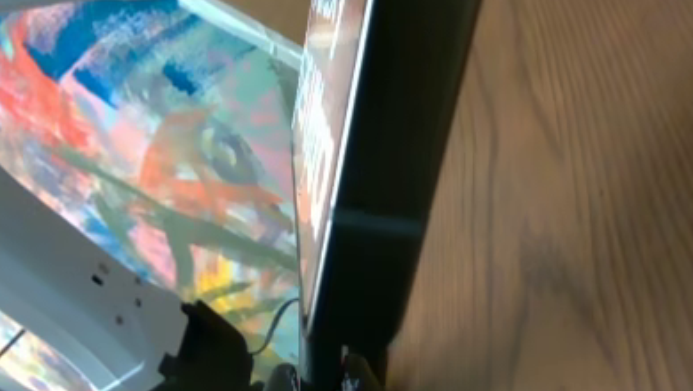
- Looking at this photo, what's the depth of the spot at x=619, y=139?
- 13.1 in
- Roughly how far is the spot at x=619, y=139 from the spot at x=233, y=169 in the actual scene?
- 29.8 in
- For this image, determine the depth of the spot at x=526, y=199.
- 15.2 in
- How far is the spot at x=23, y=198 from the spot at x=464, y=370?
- 11.1 in
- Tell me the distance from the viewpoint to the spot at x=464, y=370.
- 14.2 in
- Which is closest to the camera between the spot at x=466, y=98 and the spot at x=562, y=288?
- The spot at x=562, y=288
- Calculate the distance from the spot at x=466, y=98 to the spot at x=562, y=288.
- 10.9 in
